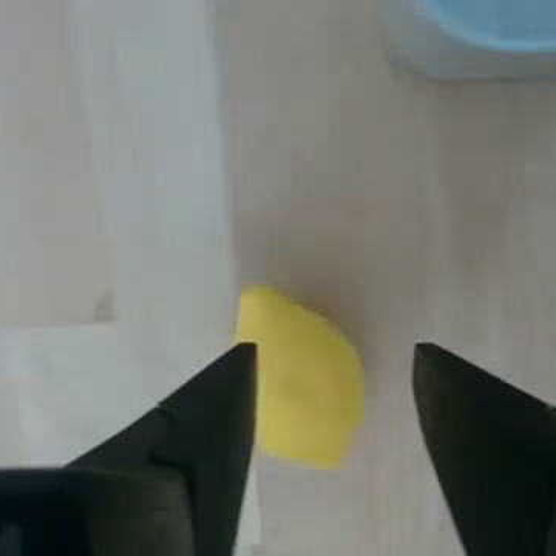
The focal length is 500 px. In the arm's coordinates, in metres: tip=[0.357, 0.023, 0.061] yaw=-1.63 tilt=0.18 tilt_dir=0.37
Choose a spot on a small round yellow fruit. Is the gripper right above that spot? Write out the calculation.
Small round yellow fruit: at (298, 379)
Spot straight below the gripper: (338, 303)
Gap right in the picture ≈ -0.013 m
Gap up in the picture ≈ -0.021 m
Picture right, in the arm's axes = (cos(yaw), sin(yaw)) = (cos(-1.63), sin(-1.63)) = (-0.059, -0.998)
Picture up, in the arm's axes = (-sin(yaw), cos(yaw)) = (0.998, -0.059)
Move = gap right × picture right + gap up × picture up = -0.013 × (-0.059, -0.998) + (-0.021) × (0.998, -0.059) = (-0.020, 0.014) m
Goal = tip + move = (0.357, 0.023) + (-0.020, 0.014) = (0.337, 0.037) m
Length of the move = √((-0.020)² + 0.014²) = 0.024 m
Lined up (within 0.02 m)? 0.024 ≥ 0.02, so no
